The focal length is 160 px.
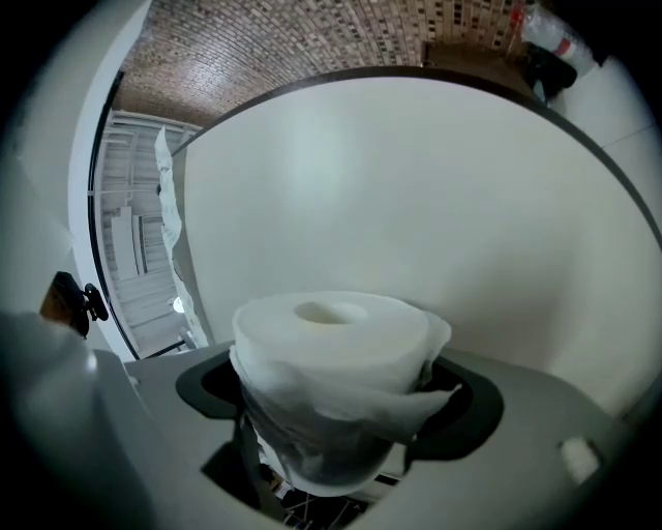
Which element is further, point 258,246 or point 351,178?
point 258,246

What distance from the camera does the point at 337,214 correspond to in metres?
0.11

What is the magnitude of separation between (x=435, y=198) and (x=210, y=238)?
0.30 meters

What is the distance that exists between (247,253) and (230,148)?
0.441 ft

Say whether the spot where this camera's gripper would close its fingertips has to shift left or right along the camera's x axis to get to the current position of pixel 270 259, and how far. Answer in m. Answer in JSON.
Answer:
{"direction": "left", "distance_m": 0.058}

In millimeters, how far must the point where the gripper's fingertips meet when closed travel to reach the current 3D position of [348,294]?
37

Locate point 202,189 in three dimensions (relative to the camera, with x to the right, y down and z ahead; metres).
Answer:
(-0.219, -0.126, 0.204)

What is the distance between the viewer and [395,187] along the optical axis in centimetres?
8.5

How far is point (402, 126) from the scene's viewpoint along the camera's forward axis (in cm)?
7.1

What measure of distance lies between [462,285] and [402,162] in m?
0.08

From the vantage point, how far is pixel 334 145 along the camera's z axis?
9.4 centimetres

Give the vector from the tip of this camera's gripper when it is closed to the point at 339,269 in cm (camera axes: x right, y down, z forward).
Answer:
(1.3, -4.9, 1.4)

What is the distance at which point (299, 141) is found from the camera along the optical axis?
0.10 metres

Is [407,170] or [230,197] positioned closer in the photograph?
[407,170]

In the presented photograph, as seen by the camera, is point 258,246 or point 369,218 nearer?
point 369,218

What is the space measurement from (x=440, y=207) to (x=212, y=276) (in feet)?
1.15

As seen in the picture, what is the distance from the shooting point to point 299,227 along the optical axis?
0.13 m

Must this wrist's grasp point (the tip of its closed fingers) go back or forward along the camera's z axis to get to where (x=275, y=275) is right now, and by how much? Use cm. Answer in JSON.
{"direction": "forward", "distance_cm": 5.6}

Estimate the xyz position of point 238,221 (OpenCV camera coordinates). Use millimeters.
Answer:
(-113, -52, 170)

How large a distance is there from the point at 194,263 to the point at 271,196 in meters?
0.33

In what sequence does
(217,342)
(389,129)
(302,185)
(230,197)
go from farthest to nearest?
(217,342) > (230,197) > (302,185) > (389,129)

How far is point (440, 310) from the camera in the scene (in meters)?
0.09

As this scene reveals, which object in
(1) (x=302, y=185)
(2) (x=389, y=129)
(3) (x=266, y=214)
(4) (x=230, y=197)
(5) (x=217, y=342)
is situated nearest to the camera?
(2) (x=389, y=129)

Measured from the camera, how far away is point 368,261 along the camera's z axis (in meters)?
0.11

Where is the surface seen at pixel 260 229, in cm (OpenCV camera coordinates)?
(-7.6, -3.7, 15.4)

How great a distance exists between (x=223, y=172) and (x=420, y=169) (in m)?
0.22

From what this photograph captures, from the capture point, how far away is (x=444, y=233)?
3.12 inches
